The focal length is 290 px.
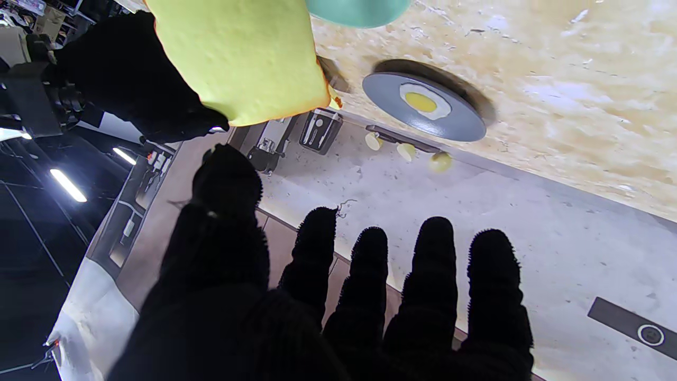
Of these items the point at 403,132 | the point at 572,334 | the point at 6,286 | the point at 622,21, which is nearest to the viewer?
the point at 622,21

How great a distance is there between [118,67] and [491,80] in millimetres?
333

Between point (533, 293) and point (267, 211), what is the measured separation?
60.8 cm

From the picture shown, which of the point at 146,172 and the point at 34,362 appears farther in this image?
the point at 34,362

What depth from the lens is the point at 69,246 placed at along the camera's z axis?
3119 mm

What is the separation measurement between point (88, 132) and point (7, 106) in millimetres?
5661

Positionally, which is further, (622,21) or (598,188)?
(598,188)

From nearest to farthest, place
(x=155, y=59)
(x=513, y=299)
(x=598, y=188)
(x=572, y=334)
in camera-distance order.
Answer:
(x=513, y=299) < (x=155, y=59) < (x=598, y=188) < (x=572, y=334)

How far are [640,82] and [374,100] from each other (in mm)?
306

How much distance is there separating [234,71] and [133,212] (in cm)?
96.9

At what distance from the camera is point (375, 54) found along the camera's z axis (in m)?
0.351

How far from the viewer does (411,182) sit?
2.119 feet

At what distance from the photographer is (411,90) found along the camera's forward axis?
38.5cm

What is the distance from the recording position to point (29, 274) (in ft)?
8.672

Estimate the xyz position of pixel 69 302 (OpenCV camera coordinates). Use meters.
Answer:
(-0.938, 0.378, 1.003)

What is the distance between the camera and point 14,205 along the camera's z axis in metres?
3.088

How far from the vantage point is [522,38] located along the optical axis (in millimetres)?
216

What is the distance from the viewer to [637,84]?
20.3cm

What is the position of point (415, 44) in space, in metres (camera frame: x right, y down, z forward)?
(0.081, -0.152, 0.290)

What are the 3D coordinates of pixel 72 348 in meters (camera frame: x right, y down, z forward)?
(-0.878, 0.512, 0.948)

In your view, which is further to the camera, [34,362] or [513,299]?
[34,362]

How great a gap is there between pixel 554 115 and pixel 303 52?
0.261m

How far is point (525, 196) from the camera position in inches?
21.31
